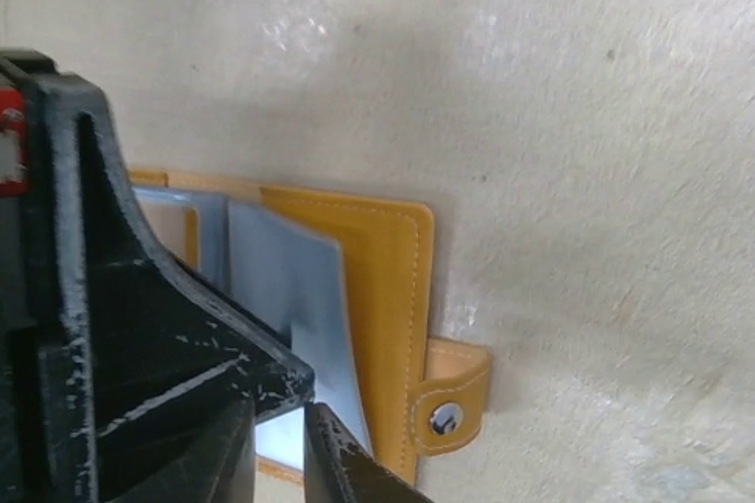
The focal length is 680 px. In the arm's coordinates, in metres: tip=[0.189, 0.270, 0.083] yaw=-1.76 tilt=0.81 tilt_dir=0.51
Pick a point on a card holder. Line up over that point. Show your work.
Card holder: pixel (443, 411)
Where the gripper would land: (406, 346)
Offset right in the image ≈ 0.019 m
Offset up in the image ≈ -0.012 m
Image right, in the arm's axes = (cos(yaw), sin(yaw)) = (cos(-1.76), sin(-1.76)) = (-0.188, -0.982)
Image up, in the arm's axes = (-sin(yaw), cos(yaw)) = (0.982, -0.188)
Move = offset right × image right + offset up × image up = 0.019 × (-0.188, -0.982) + (-0.012) × (0.982, -0.188) = (-0.015, -0.016) m
Goal = tip + move = (0.189, 0.270) + (-0.015, -0.016) = (0.174, 0.254) m
Length of the move = √((-0.015)² + (-0.016)²) = 0.022 m
Lined up already (within 0.02 m)? 0.022 ≥ 0.02, so no
